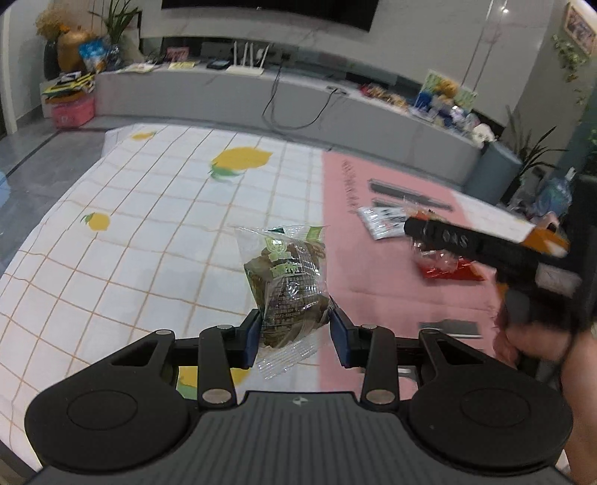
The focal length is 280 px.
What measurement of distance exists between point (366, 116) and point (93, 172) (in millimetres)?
1353

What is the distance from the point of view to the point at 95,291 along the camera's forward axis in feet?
0.736

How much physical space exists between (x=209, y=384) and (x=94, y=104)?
2006 millimetres

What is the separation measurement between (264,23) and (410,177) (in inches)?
54.28

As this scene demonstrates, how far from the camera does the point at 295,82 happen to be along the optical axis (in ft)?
4.173

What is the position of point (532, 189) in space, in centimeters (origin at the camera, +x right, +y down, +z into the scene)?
(202.9, -51.3, 175.1)

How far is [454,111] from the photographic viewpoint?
1.378 meters

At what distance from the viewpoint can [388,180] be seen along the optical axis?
492 mm

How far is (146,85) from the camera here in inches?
47.97

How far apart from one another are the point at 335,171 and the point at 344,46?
131.8cm

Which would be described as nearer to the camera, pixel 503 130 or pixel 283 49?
pixel 283 49

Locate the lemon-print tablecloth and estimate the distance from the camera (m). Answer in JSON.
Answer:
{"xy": [149, 231], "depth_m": 0.293}

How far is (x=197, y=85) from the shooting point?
1.250 metres

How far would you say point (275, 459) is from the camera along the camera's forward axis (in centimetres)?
4.4

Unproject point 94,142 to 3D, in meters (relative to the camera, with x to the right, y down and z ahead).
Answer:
(-1.115, -0.575, 1.134)

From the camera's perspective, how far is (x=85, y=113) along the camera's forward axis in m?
1.210

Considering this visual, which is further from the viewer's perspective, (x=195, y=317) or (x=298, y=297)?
(x=195, y=317)

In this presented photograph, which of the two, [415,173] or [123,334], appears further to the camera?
[415,173]
